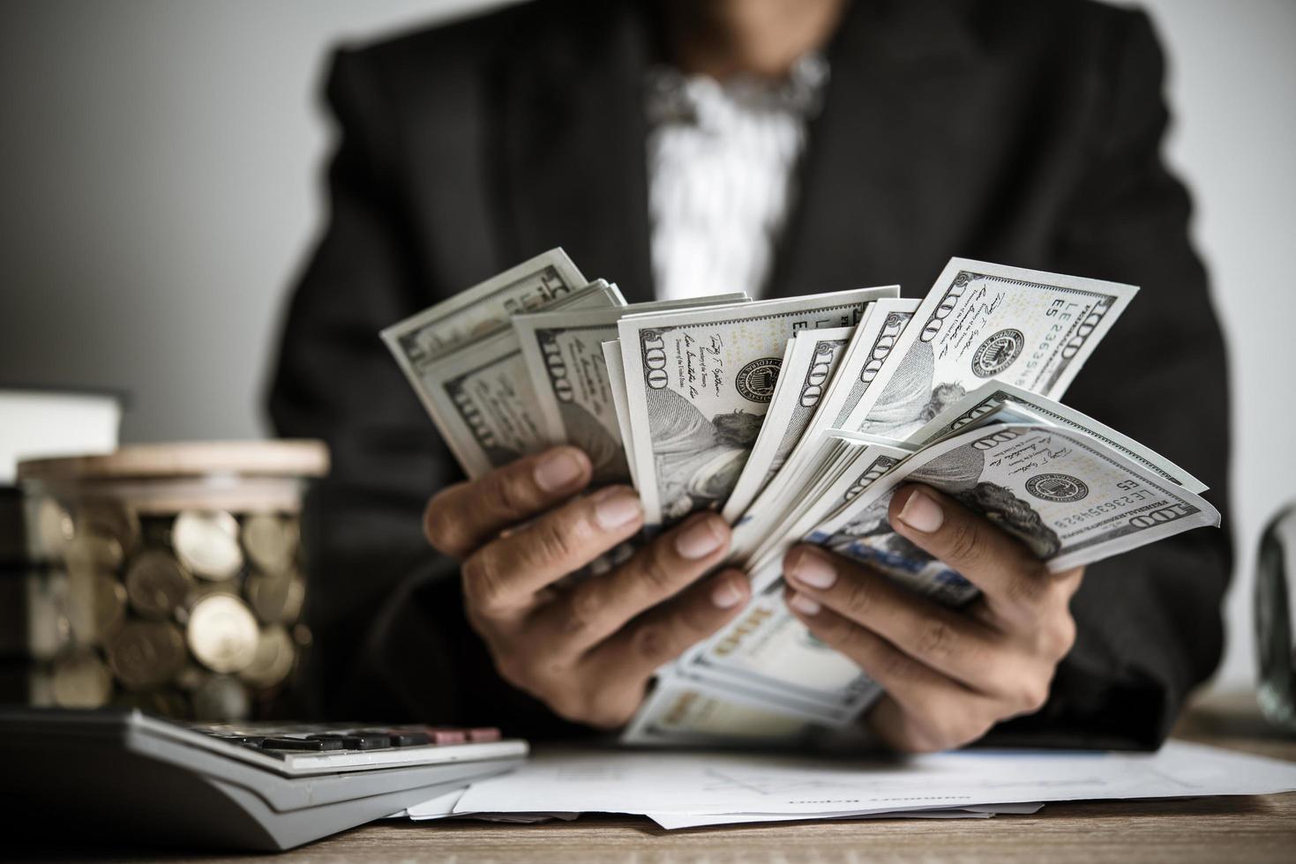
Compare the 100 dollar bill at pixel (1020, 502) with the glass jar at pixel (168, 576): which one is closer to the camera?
the 100 dollar bill
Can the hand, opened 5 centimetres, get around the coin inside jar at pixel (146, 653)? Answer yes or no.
yes
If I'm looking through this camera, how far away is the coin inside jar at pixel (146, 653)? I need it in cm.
39.9 centimetres
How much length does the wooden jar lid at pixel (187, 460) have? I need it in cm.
9.5 centimetres
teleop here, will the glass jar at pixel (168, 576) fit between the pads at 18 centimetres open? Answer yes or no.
yes
